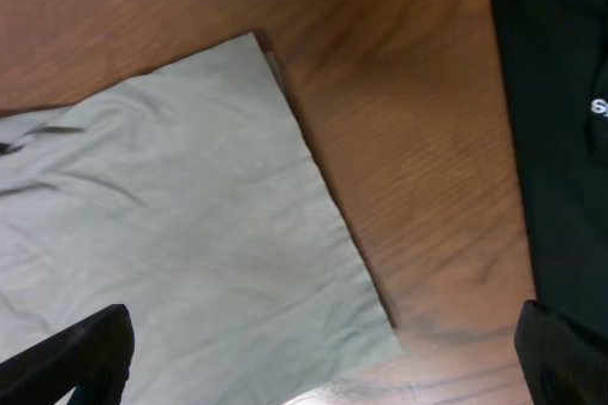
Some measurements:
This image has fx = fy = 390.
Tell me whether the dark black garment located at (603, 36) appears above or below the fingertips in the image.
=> Above
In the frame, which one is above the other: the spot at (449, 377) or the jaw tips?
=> The jaw tips
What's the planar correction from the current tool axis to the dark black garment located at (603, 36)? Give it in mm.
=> Right by 187 millimetres / up by 59 millimetres
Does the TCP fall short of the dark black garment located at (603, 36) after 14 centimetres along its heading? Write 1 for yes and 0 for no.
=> 1
